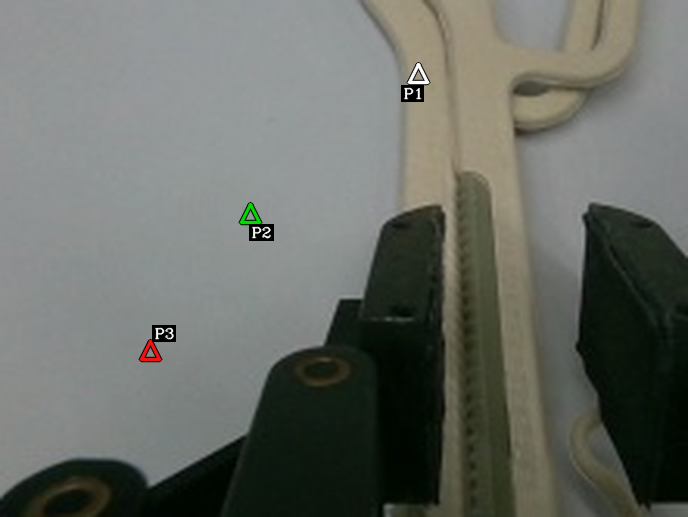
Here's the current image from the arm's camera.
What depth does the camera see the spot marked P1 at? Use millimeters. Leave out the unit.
135
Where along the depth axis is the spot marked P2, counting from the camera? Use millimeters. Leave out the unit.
134
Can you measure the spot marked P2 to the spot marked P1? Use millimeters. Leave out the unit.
43
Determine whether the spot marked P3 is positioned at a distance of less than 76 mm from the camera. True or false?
False.
